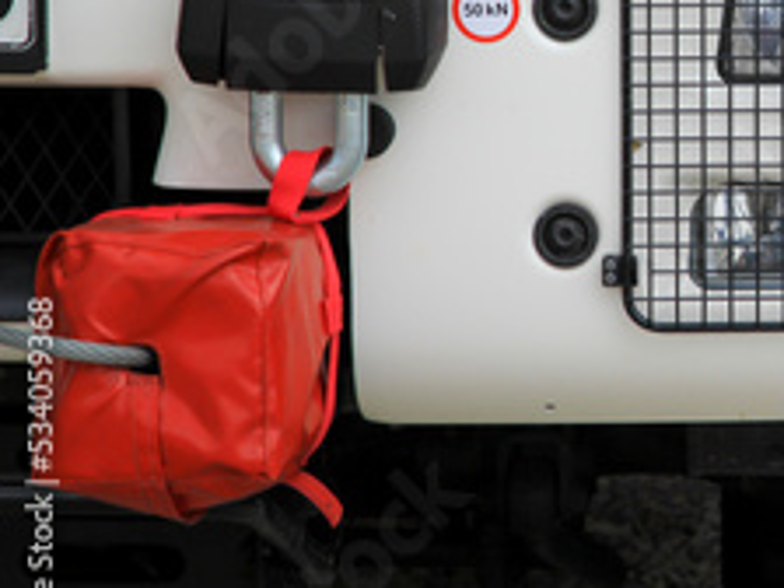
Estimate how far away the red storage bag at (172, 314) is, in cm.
514.4
